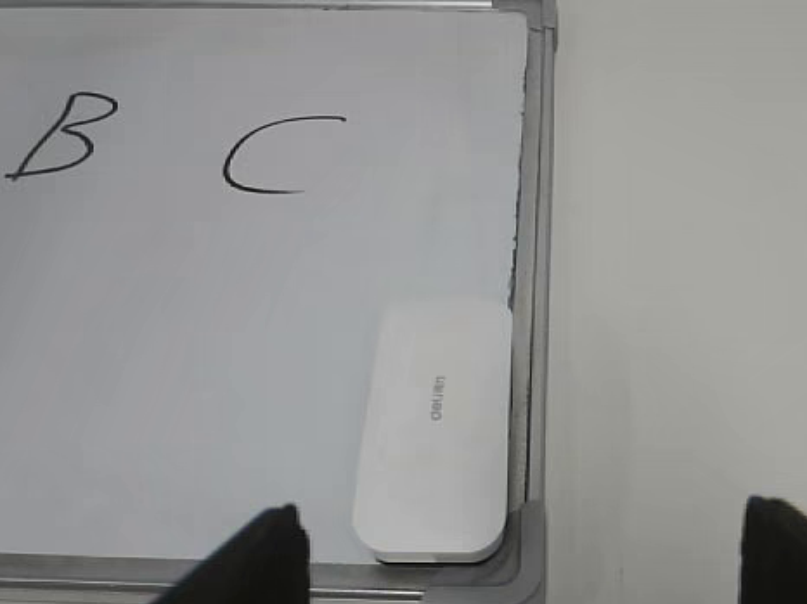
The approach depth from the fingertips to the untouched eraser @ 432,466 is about 197 mm.
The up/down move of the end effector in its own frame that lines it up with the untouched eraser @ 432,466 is 98 mm down.
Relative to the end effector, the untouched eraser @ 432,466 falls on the left.
